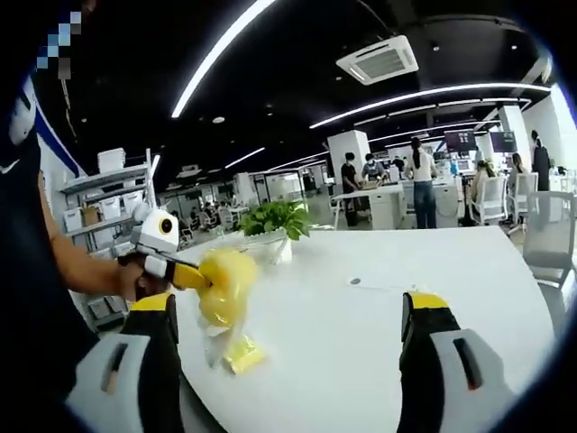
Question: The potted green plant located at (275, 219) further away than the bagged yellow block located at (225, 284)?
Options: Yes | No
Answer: Yes

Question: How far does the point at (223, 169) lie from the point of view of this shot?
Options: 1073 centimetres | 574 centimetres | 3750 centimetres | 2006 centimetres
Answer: 574 centimetres

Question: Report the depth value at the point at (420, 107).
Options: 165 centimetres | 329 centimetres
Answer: 329 centimetres

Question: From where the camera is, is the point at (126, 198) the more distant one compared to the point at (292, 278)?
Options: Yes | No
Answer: Yes

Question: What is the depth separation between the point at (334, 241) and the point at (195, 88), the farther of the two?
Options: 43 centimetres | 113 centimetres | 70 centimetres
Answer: 70 centimetres

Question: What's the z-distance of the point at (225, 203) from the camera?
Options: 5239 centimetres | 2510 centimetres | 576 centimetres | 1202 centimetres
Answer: 576 centimetres

